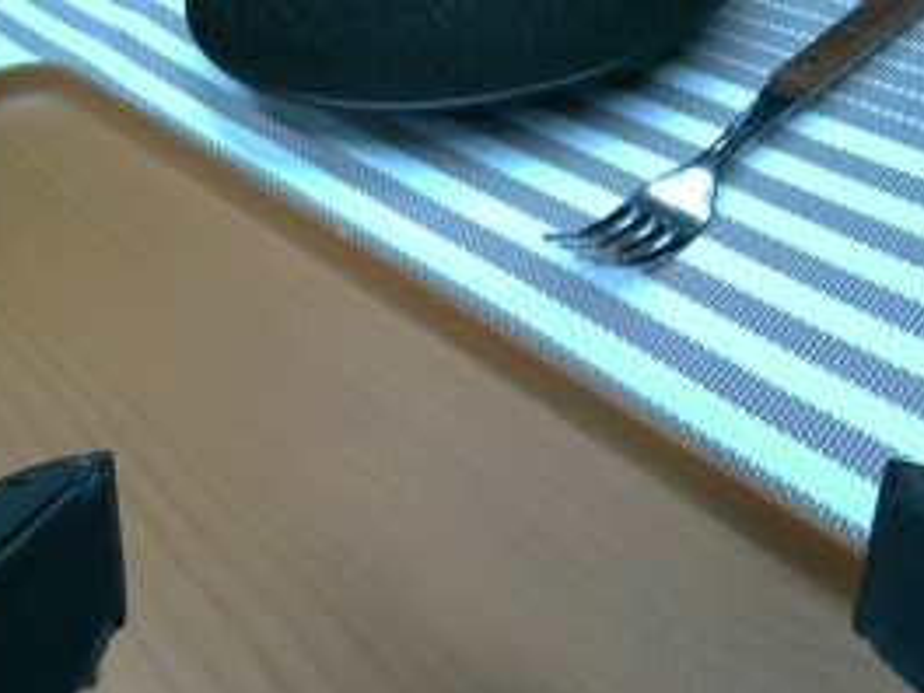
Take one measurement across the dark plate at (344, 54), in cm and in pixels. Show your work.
Physical size ≈ 15.3 cm
Opposite edges: (208, 54), (666, 54)
Apparent size = 666 - 208 = 458 px
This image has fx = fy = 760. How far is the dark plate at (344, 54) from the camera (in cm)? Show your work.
Depth = focal length * physical size / apparent size = 760 * 15.3 / 458 = 25.4 cm
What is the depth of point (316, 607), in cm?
16.4
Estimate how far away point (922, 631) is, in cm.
8.1
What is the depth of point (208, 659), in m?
0.161
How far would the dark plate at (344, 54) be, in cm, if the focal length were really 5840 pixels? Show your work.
Depth = focal length * physical size / apparent size = 5840 * 15.3 / 458 = 195.1 cm
